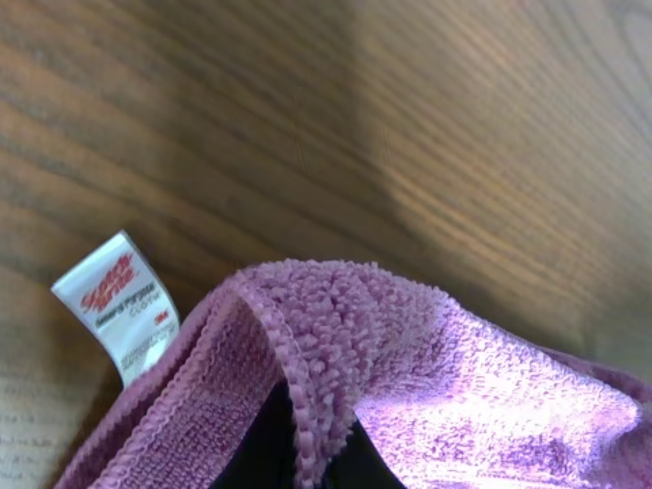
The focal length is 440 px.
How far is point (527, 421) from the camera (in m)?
0.184
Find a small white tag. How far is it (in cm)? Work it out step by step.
Location: (112, 291)
Edges: (91, 332), (159, 282)
Apparent span = √((159 − 91)² + (332 − 282)²) = 84 px
Real span ≈ 2.0 cm
Distance from the camera = focal length × real span ÷ apparent span = 440 × 2.0 ÷ 84 = 10.5 cm
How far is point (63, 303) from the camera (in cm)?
11.1
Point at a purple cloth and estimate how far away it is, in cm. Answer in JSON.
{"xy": [489, 412], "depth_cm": 17.1}
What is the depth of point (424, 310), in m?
0.132
